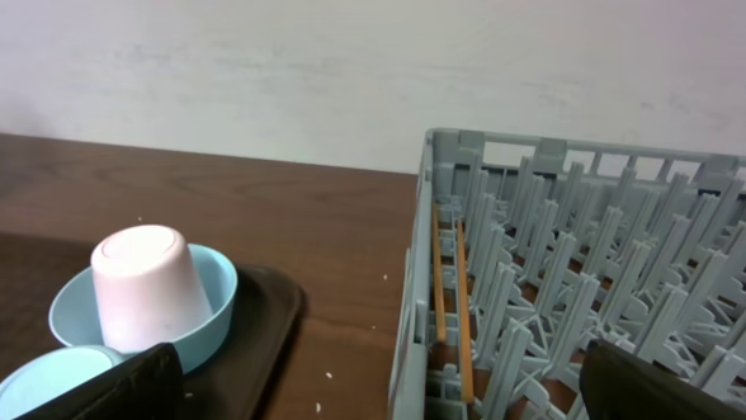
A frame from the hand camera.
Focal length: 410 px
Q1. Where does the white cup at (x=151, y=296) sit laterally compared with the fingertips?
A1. 13.7 centimeters to the left

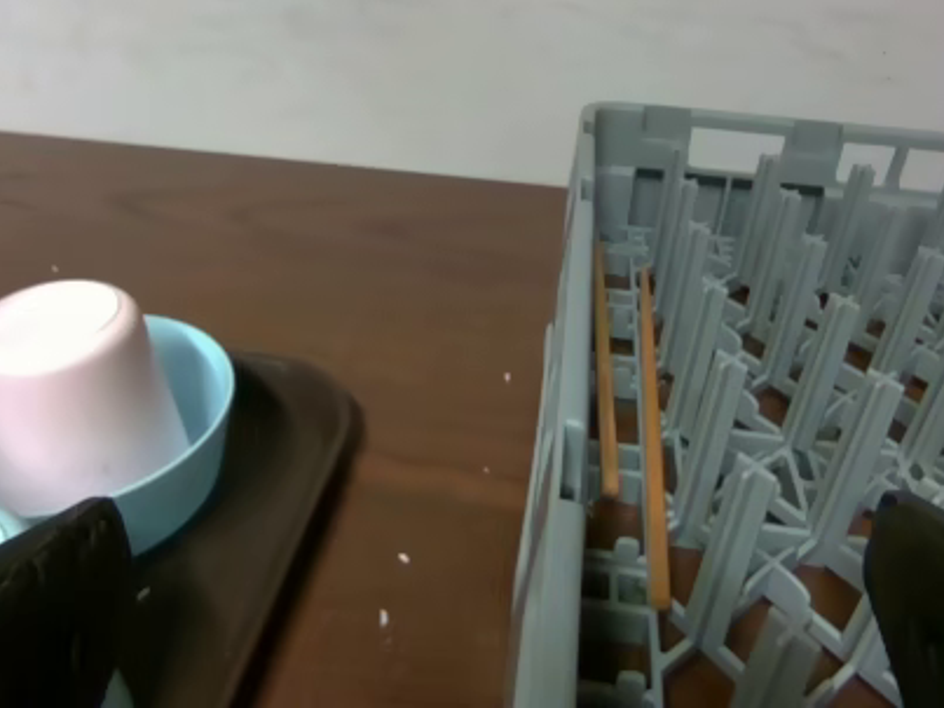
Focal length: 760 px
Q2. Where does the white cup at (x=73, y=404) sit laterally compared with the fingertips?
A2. 13.6 centimeters to the left

